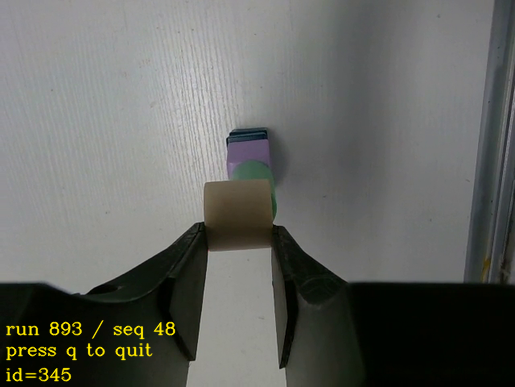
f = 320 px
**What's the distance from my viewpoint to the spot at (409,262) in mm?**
304 mm from the camera.

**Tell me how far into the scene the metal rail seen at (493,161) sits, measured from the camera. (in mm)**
273 mm from the camera.

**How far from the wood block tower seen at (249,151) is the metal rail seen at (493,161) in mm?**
Around 218 mm, point to point.

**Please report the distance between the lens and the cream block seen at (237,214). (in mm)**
It's roughly 140 mm from the lens.

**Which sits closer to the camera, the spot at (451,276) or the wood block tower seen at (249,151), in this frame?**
The closer one is the wood block tower seen at (249,151).

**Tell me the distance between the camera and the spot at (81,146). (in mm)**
The spot at (81,146) sits about 286 mm away.

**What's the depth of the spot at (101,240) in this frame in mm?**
Approximately 312 mm.

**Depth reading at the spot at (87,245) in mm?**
Roughly 315 mm.

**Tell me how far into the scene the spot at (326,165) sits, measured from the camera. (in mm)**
The camera is 281 mm from the spot at (326,165).

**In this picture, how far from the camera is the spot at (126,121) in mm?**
The spot at (126,121) sits about 278 mm away.

